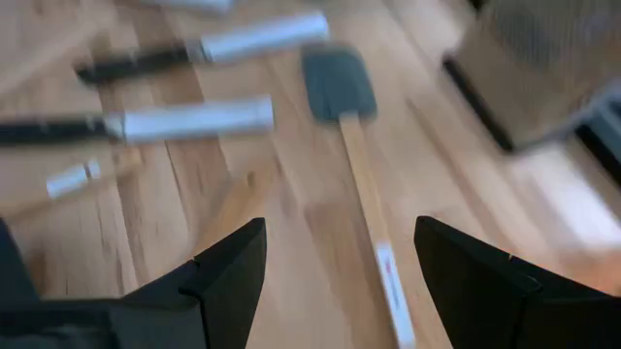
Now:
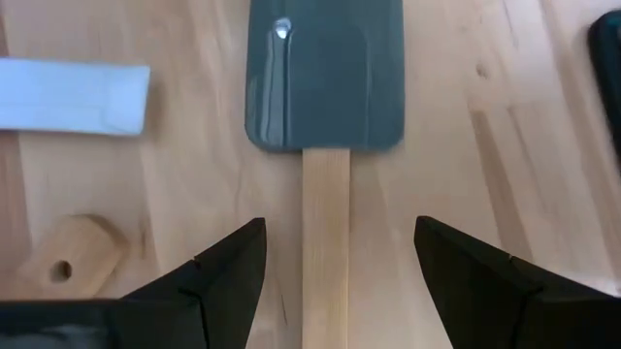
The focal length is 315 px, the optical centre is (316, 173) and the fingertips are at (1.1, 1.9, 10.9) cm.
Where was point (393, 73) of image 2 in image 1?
[367, 85]
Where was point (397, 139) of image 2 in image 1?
[375, 109]
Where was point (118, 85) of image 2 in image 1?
[260, 105]
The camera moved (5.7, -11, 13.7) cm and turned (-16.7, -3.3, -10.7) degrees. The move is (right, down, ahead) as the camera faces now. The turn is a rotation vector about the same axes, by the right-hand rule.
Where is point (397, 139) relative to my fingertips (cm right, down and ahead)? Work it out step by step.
Match in image 1: (375, 109)
Lens distortion: small
Without the rotation = (375, 109) rotated by (16.7, 3.3, 10.7) degrees = (423, 19)
Shift in y = 19 - 139 = -120 px
Pixels from centre = 19 - 173 = -154 px
Depth = (focal length × move down - pixels from centre × move ahead) / shift = (315 × (-11) - (-154) × 13.7) / (-120) = (-3465 - (-2109.8)) / (-120) = -1355.2 / (-120) = 11.3 cm
Right of the camera = (x - centre x) × depth / focal length = (397 - 316) × 11.3 / 315 = 2.9 cm
Down from the camera = (y - centre y) × depth / focal length = (139 - 173) × 11.3 / 315 = -1.2 cm
Offset = (right, down, depth) - fingertips = (2.9, -1.2, 11.3) - (1.1, 1.9, 10.9) = (1.8, -3.1, 0.4) cm
Would the fingertips close on that exact spot? no
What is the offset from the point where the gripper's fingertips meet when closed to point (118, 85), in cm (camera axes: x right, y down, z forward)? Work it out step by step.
Match in image 1: (260, 105)
Lens distortion: small
Without the rotation = (260, 105) rotated by (16.7, 3.3, 10.7) degrees = (297, -8)
Shift in x = 297 - 118 = 179 px
Pixels from centre = 297 - 316 = -19 px
Depth = (focal length × move right - pixels from centre × move ahead) / shift = (315 × 5.7 - (-19) × 13.7) / 179 = (1795.5 - (-260.3)) / 179 = 2055.8 / 179 = 11.5 cm
Right of the camera = (x - centre x) × depth / focal length = (118 - 316) × 11.5 / 315 = -7.2 cm
Down from the camera = (y - centre y) × depth / focal length = (85 - 173) × 11.5 / 315 = -3.2 cm
Offset = (right, down, depth) - fingertips = (-7.2, -3.2, 11.5) - (1.1, 1.9, 10.9) = (-8.3, -5.1, 0.6) cm
Would the fingertips close on that exact spot? no
